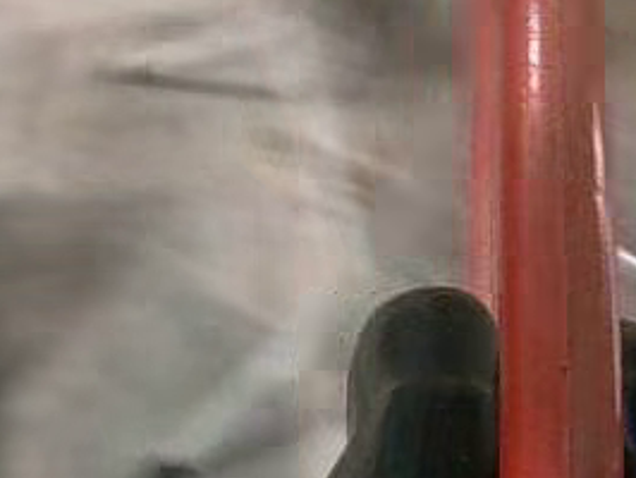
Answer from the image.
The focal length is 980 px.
Q1. Would the spot at (548, 123) be more than 20 centimetres from the camera in this shot? (yes/no)
A1. no

Q2. Which has more distance from the camera: the spot at (268, 397) or the spot at (553, 27)?
A2. The spot at (268, 397) is further away.

Q3. How much distance separates the camera from the spot at (211, 412) in cm?
A3. Its depth is about 91.7 centimetres.

Q4. Looking at this photo, what's the depth of the spot at (211, 457) in cm?
A4. About 89.3 centimetres.

Q5. Give me the depth of the spot at (63, 440). Report lengths in cm.
A5. Around 91.3 centimetres.

Q6. How far off is the spot at (268, 347) from whoever took this picture in cm?
A6. Somewhere near 95.3 centimetres.

